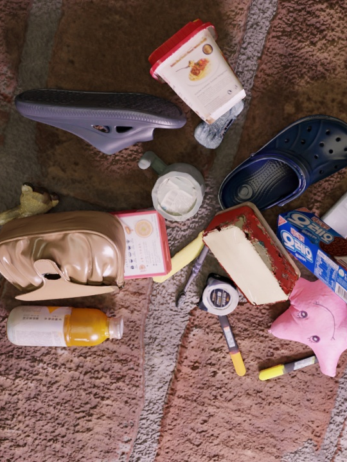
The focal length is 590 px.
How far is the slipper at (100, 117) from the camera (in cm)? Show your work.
Opposite edges: (18, 111), (187, 120)
Real size parallel to the image plane ≈ 26.7 cm
Size in the image = √((187 - 18)² + (120 - 111)²) = 169 px
Depth = focal length · real size / size in the image = 590 · 26.7 / 169 = 93.2 cm
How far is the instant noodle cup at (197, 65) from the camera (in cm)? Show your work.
Opposite edges: (170, 37), (229, 109)
Real size parallel to the image plane ≈ 14.3 cm
Size in the image = √((229 - 170)² + (109 - 37)²) = 93 px
Depth = focal length · real size / size in the image = 590 · 14.3 / 93 = 90.7 cm
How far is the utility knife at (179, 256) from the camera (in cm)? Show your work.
Opposite edges: (154, 281), (202, 238)
Real size parallel to the image plane ≈ 11.2 cm
Size in the image = √((202 - 154)² + (281 - 238)²) = 64 px
Depth = focal length · real size / size in the image = 590 · 11.2 / 64 = 103.2 cm
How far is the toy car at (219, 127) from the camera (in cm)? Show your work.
Opposite edges: (244, 99), (211, 149)
Real size parallel to the image plane ≈ 9.8 cm
Size in the image = √((244 - 211)² + (149 - 99)²) = 60 px
Depth = focal length · real size / size in the image = 590 · 9.8 / 60 = 96.4 cm
